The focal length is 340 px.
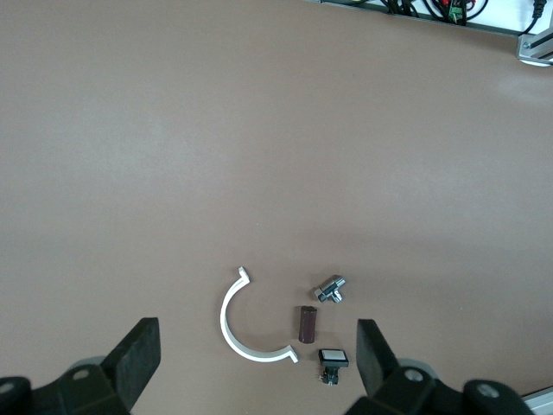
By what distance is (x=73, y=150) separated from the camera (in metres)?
0.579

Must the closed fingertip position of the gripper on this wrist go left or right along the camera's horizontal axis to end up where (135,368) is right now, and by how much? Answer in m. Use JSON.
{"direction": "left", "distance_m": 0.044}

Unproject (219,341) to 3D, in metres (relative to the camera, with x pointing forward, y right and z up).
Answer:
(0.618, -0.112, -0.242)

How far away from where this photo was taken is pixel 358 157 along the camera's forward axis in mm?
613

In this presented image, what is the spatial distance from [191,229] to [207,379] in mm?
284

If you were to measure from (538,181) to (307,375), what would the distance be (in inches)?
22.85

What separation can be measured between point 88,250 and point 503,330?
31.57 inches

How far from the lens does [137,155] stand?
0.587 m

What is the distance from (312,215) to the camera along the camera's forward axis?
0.615 metres

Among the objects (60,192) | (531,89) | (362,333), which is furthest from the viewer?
(531,89)

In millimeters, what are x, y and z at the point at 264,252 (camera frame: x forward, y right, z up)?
(613, -26, -76)

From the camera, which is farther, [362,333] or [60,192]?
[60,192]

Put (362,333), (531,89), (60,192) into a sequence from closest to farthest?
(362,333), (60,192), (531,89)

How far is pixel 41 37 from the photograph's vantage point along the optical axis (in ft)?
1.851

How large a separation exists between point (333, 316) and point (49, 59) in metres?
0.676

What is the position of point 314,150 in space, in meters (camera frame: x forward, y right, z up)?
(0.607, 0.063, 0.109)

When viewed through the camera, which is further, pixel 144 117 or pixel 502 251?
pixel 502 251

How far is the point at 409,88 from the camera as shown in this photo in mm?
612

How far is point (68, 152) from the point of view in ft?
1.901

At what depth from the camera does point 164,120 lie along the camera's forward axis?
1.924 feet

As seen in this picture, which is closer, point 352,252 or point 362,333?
point 362,333

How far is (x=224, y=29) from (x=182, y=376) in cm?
63.1

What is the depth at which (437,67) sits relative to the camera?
2.009 ft

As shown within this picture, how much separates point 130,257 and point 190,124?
0.261 meters

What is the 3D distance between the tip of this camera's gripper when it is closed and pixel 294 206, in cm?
45.4

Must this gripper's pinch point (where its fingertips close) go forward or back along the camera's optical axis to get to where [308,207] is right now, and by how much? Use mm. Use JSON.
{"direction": "forward", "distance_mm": 449}

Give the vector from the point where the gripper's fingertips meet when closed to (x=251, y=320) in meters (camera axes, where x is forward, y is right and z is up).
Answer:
(0.456, -0.040, -0.140)
